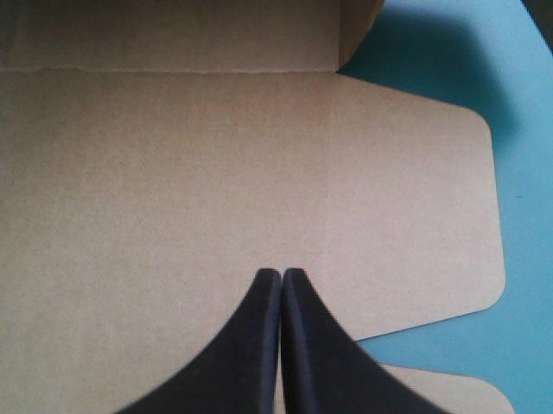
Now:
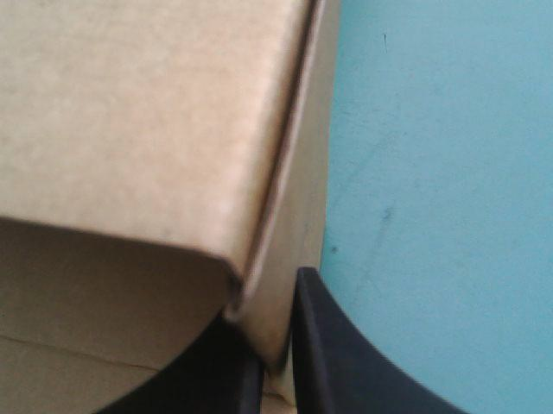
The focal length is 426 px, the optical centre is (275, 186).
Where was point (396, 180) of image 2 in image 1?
out of view
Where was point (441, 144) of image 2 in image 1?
out of view
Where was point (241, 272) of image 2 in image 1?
moved
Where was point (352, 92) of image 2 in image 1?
out of view
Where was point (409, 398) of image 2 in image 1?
on the gripper
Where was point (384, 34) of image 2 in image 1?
out of view
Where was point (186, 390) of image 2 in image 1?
on the gripper
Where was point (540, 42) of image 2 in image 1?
out of view
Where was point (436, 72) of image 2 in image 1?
out of view
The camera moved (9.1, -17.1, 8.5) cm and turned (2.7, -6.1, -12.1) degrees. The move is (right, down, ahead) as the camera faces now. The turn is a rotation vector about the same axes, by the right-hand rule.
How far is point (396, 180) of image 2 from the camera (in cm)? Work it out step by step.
Same point in image 1: out of view, so can't triangulate
Depth by eye ≈ 25.6 cm
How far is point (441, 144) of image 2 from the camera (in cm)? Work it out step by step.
Same point in image 1: out of view, so can't triangulate
Depth by eye ≈ 26.3 cm
